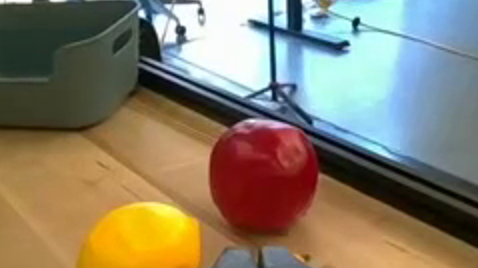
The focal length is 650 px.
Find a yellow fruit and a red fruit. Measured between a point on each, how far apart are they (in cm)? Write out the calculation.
Yellow fruit: at (141, 251), depth ≈ 31.7 cm
Red fruit: at (265, 171), depth ≈ 36.8 cm
Gap in the image plane ≈ 7.6 cm
Depth gap = 36.8 − 31.7 = 5.1 cm
Total distance = √(gap in the image plane² + depth gap²) = √(7.6² + 5.1²) = 9.2 cm
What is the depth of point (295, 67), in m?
3.239
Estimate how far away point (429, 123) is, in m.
2.532
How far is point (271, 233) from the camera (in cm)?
39.0
